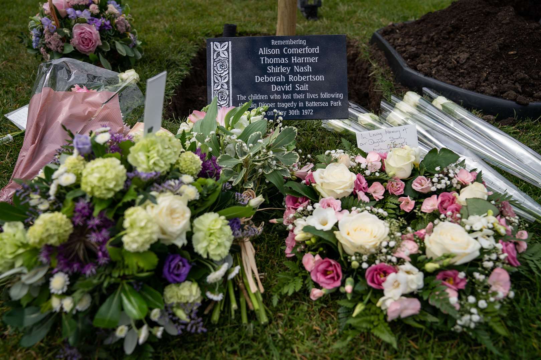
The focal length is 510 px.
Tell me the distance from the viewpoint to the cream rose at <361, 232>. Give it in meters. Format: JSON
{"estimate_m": 0.759}
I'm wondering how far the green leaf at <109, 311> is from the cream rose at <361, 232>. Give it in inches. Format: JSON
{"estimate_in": 14.6}
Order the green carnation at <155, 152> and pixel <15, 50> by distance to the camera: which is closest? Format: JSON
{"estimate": "green carnation at <155, 152>"}
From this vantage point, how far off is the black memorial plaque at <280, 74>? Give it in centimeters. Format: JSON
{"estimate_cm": 115.0}
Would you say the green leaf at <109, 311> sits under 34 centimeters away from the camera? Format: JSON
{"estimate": false}
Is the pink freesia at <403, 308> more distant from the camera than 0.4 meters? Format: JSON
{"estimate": true}
